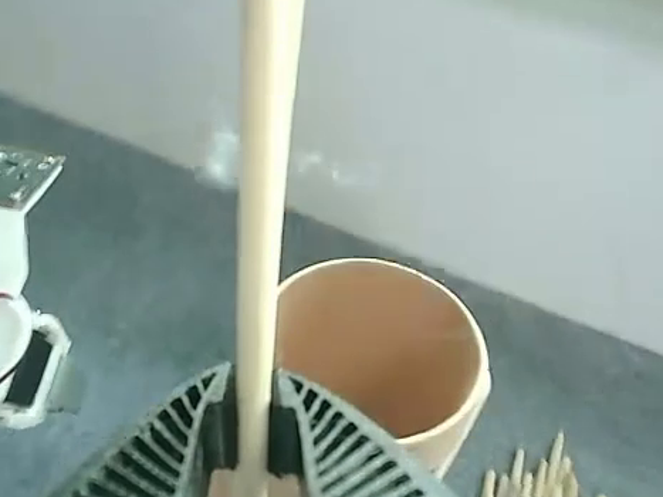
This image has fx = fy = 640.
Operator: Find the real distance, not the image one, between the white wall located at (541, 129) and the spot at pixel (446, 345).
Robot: 0.264 m
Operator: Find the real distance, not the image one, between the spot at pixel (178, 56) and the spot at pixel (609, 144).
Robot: 0.340 m
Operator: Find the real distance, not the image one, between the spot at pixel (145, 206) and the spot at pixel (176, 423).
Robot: 0.445 m
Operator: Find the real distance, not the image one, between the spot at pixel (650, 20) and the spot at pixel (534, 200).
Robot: 0.139 m
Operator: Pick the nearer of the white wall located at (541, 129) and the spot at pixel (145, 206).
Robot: The white wall located at (541, 129)
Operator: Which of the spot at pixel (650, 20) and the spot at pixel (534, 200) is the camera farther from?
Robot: The spot at pixel (534, 200)
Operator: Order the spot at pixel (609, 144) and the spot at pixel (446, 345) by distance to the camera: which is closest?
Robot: The spot at pixel (446, 345)
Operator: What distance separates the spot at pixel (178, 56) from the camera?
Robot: 0.535 m
